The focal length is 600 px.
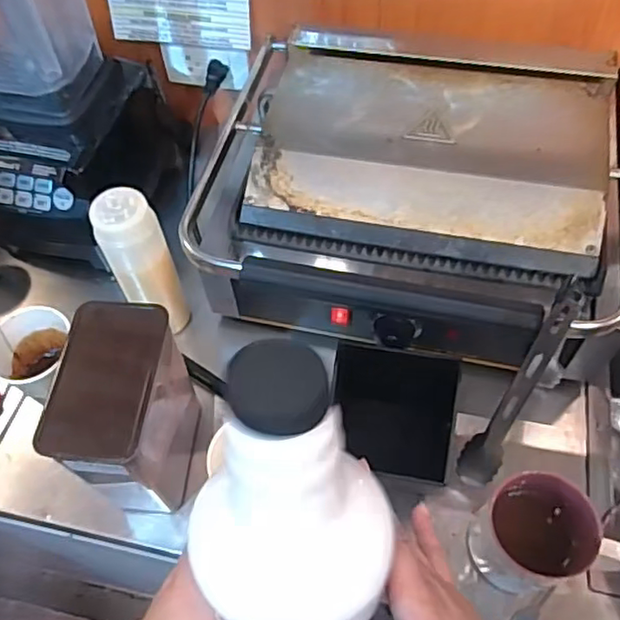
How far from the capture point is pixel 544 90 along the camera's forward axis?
0.630 m

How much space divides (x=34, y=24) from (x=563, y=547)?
63.8 centimetres

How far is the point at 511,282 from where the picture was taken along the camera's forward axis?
574 mm

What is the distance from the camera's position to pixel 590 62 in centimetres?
67.7

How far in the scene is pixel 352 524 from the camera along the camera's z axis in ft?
0.869

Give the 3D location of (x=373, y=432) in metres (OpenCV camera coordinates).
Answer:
(0.061, 0.117, 0.574)

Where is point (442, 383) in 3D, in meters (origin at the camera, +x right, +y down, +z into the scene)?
(0.122, 0.068, 0.559)

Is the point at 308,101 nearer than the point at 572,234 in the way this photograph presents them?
No

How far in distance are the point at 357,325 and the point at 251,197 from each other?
0.175 m

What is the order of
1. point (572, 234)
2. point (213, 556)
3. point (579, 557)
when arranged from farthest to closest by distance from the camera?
point (572, 234) > point (579, 557) > point (213, 556)

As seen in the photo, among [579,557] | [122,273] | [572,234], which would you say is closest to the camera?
[579,557]

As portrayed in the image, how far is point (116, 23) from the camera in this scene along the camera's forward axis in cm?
76.9

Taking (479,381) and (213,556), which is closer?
(213,556)

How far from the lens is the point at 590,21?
26.57 inches

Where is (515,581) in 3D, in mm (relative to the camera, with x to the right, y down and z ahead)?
(186, 246, 544)

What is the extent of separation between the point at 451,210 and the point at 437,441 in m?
0.217

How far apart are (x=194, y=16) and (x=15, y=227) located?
0.340 meters

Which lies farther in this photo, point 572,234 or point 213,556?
point 572,234

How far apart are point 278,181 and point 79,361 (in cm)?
25.9

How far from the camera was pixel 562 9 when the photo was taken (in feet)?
2.195

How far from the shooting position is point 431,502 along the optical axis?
62.9cm

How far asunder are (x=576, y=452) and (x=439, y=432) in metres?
0.180

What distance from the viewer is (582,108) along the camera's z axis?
0.615 meters
